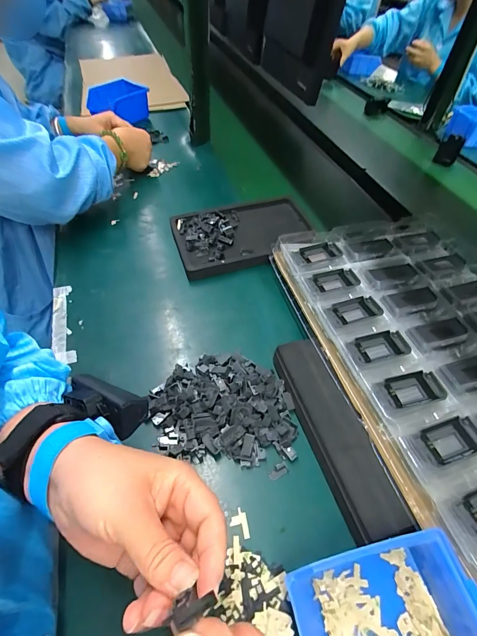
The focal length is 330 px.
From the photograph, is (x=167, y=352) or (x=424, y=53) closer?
(x=167, y=352)

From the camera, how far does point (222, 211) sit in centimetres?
61.6

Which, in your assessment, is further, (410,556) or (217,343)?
(217,343)

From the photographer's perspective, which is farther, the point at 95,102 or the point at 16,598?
the point at 95,102

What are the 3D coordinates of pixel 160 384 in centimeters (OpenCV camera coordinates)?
(-9.7, 8.3, 41.3)

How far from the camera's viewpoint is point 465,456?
1.051 feet

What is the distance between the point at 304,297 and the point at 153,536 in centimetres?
33.3

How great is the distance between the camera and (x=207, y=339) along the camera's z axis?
1.523ft

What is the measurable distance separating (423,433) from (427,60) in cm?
161.0

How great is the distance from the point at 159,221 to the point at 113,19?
145.6cm

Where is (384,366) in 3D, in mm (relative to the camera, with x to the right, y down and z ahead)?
(168, 55, 380)

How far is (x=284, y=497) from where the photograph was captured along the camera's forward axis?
342 mm

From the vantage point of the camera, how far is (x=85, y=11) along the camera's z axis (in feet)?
4.673

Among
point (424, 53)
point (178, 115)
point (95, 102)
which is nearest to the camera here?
point (95, 102)

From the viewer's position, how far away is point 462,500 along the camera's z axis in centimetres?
29.5

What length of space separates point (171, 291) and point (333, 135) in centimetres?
94.2

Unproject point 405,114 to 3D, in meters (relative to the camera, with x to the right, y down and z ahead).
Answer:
(0.536, -0.653, 1.064)

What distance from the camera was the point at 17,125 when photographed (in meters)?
0.462

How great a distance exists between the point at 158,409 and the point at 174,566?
22.1cm

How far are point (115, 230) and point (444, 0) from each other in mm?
1638

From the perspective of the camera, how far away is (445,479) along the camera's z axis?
0.305m

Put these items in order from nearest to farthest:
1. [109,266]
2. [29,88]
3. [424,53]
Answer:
1. [109,266]
2. [424,53]
3. [29,88]

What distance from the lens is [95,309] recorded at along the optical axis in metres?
0.486
